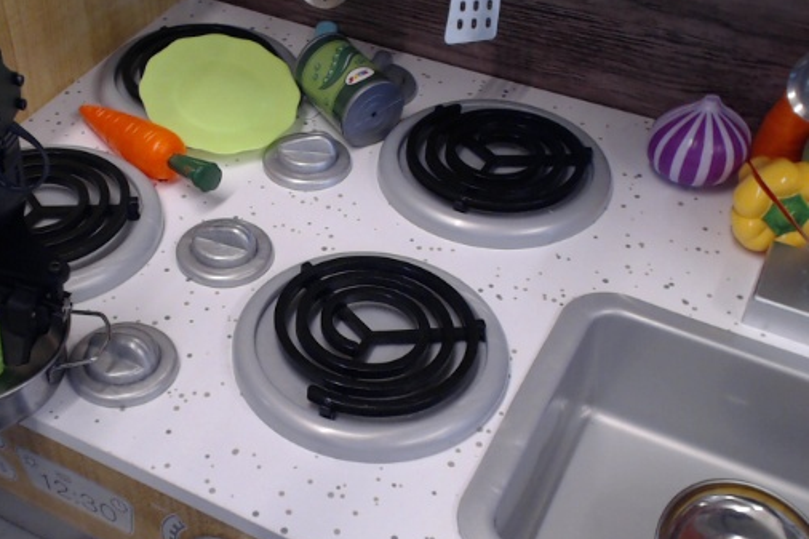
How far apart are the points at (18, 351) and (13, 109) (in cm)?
11.3
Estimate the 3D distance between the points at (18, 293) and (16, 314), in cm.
0.9
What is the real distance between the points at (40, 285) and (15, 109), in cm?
7.8
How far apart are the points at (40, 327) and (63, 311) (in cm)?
4.1
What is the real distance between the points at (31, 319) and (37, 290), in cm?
1.4
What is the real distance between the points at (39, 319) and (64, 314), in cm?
1.4
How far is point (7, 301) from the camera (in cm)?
42.2
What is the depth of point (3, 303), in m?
0.42
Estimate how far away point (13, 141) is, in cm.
41.0
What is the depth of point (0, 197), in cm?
41.6
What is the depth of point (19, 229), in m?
0.43
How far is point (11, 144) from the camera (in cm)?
40.9
